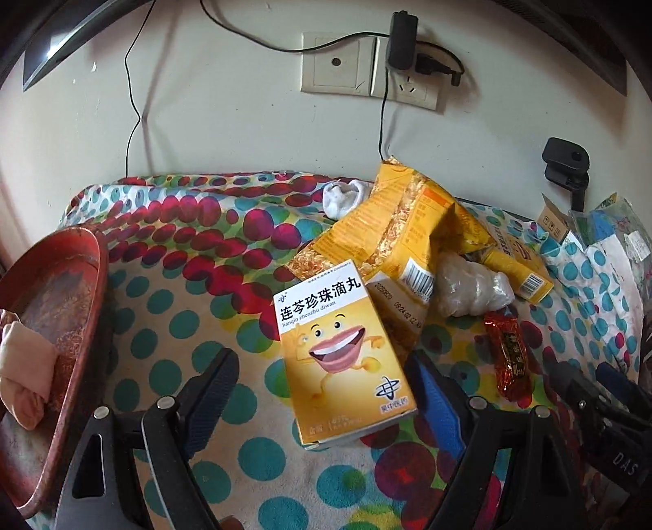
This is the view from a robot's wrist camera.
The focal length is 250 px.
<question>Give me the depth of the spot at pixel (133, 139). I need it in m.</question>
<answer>0.279 metres</answer>
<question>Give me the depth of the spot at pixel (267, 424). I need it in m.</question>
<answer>0.118 metres</answer>
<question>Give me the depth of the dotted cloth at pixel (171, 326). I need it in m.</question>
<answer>0.154 metres</answer>
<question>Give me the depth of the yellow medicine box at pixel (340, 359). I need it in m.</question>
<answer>0.107 metres</answer>
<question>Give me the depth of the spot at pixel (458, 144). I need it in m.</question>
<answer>0.271 metres</answer>
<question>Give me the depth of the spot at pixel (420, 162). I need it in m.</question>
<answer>0.301 metres</answer>
